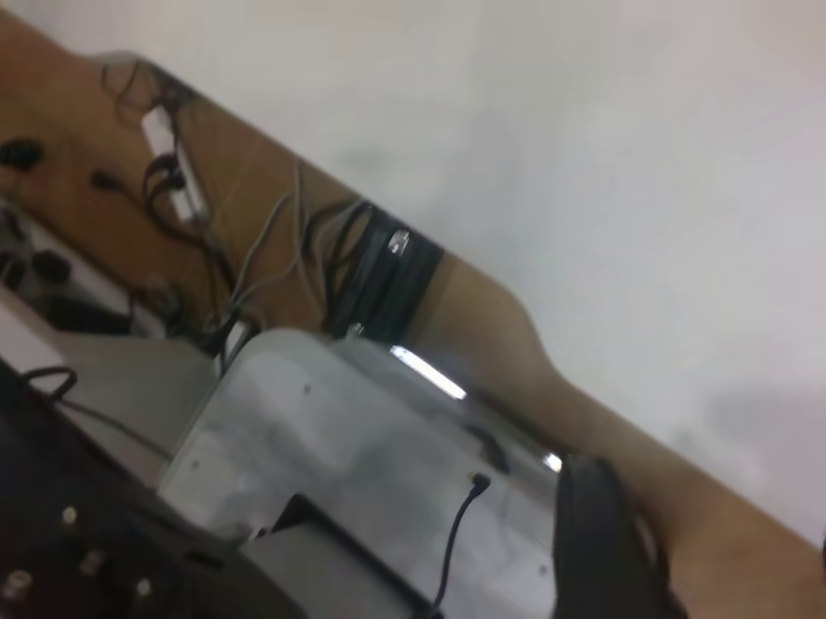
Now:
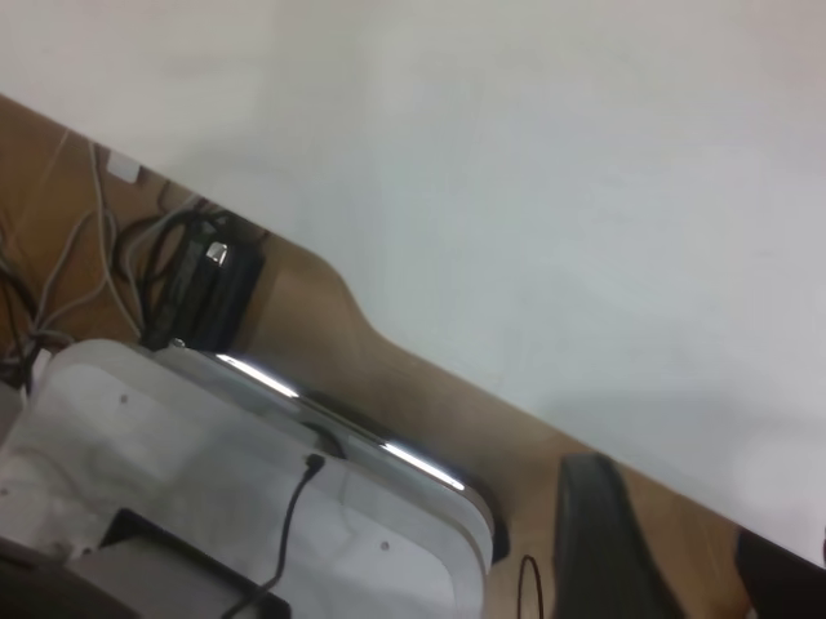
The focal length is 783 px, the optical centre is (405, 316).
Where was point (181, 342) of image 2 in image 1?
[360, 326]
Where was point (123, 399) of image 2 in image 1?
[306, 389]
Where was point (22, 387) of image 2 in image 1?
[217, 356]
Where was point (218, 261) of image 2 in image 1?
[399, 251]
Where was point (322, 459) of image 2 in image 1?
[488, 480]
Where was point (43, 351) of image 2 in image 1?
[237, 323]
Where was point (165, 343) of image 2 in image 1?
[345, 329]
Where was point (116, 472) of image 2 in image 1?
[294, 457]
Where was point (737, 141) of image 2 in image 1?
out of view
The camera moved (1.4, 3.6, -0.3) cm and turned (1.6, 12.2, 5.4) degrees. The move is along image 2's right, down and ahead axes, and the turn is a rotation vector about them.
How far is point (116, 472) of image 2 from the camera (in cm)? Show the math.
Same point in image 1: (294, 457)
Lens distortion: small
With the camera's turn undone = (294, 457) rotated by (-1.6, -12.2, -5.4) degrees = (131, 507)
Disparity in y = 507 - 472 = 35 px
Pixels from centre = 507 - 316 = 191 px
Depth = (focal length × move down - pixels from centre × move ahead) / disparity = (783 × 3.6 - 191 × (-0.3)) / 35 = (2818.8 - (-57.3)) / 35 = 2876.1 / 35 = 82.2 cm
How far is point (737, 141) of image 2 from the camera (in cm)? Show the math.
Same point in image 1: out of view, so can't triangulate
Estimated depth ≈ 42.2 cm
